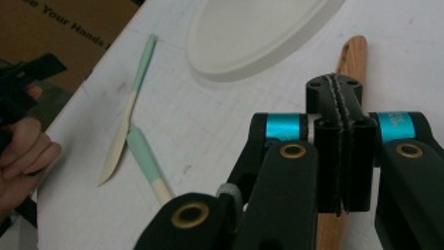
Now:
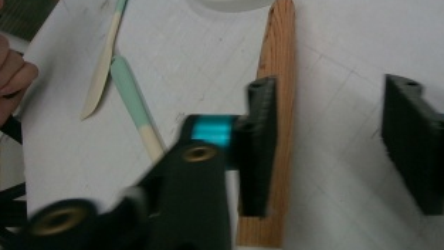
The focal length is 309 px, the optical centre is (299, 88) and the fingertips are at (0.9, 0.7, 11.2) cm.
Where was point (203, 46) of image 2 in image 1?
[206, 110]
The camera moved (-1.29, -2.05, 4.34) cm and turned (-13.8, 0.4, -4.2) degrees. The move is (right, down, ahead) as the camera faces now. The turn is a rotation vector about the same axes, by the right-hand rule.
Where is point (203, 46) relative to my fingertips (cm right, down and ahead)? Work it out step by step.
Match in image 1: (206, 110)
Lens distortion: small
Corrected for the turn = (206, 110) rotated by (13.8, -0.4, 4.2) degrees = (204, 28)
Disparity in y = 28 − 46 = -18 px
Pixels from centre = 28 − 88 = -60 px
Depth = (focal length × move down − pixels from centre × move ahead) ÷ disparity = (309 × (-2.05) − (-60) × 4.34) ÷ (-18) = (-633.45 − (-260.4)) ÷ (-18) = -373.05 ÷ (-18) = 20.7 cm
Right of the camera = (x − centre x) × depth ÷ focal length = (203 − 299) × 20.7 ÷ 309 = -6.4 cm
Down from the camera = (y − centre y) × depth ÷ focal length = (46 − 88) × 20.7 ÷ 309 = -2.8 cm
From the fingertips = (right, down, depth) − fingertips = (-6.4, -2.8, 20.7) − (0.9, 0.7, 11.2) = (-7.3, -3.5, 9.5) cm
Would the fingertips close on that exact spot? no
